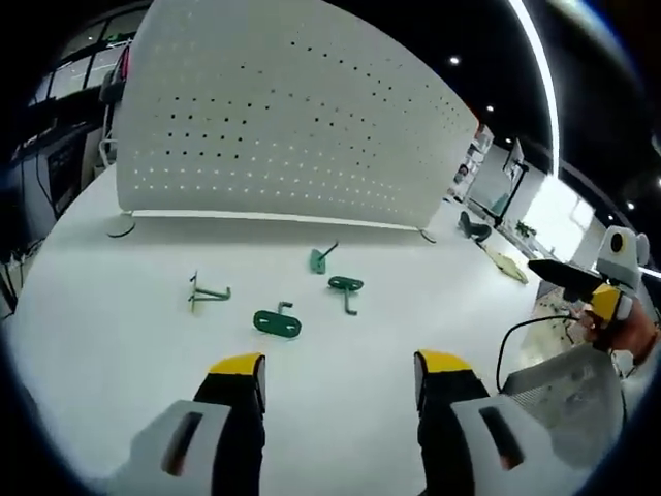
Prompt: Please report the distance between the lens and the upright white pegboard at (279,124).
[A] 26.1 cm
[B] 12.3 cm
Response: [A]

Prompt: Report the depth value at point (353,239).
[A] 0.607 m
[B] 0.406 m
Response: [B]

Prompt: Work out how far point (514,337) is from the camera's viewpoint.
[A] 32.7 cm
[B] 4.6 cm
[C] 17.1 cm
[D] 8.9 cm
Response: [A]

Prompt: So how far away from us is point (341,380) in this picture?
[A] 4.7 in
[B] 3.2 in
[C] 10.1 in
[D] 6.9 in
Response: [D]

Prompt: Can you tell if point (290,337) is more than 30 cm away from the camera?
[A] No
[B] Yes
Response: [A]

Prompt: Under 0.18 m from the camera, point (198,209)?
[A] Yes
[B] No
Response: [B]

